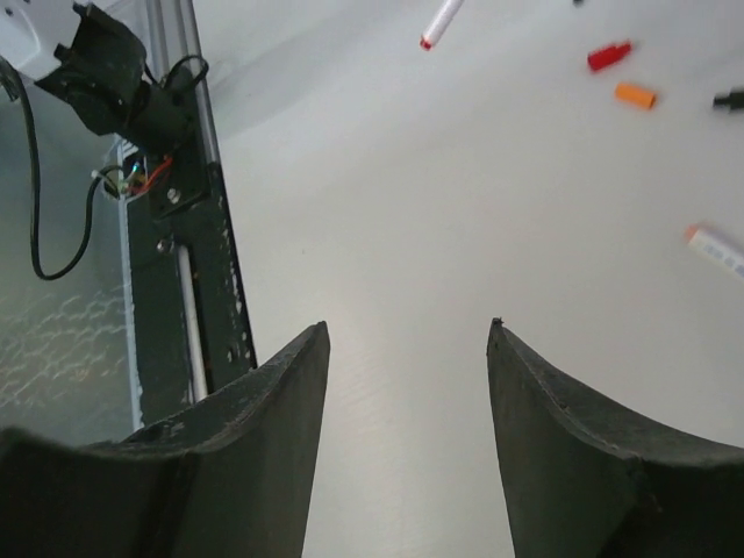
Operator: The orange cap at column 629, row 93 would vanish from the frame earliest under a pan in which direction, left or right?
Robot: Left
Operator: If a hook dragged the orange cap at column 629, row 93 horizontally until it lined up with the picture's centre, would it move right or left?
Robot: Left
